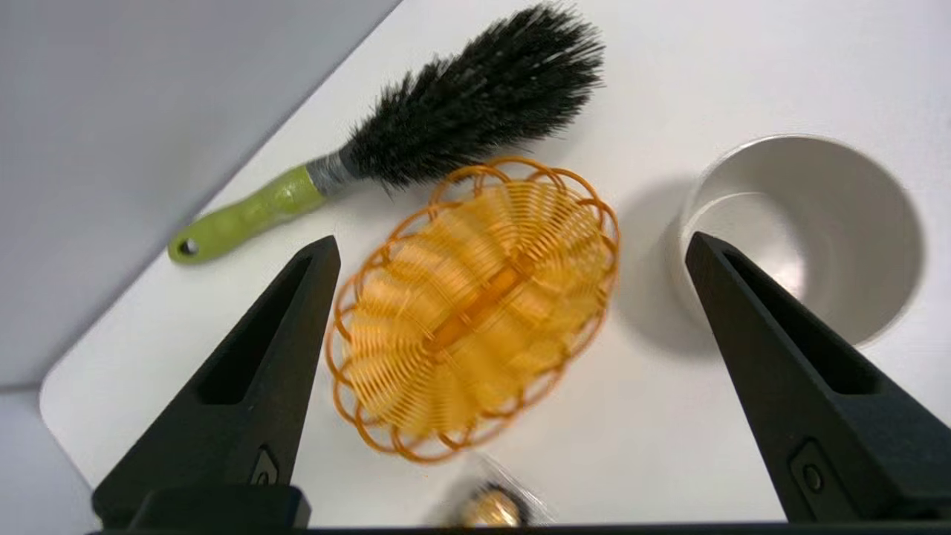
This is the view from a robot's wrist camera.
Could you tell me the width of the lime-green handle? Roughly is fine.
~24 millimeters.
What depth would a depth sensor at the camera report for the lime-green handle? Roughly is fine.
~319 millimeters.
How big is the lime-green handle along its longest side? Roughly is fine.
~114 millimeters.
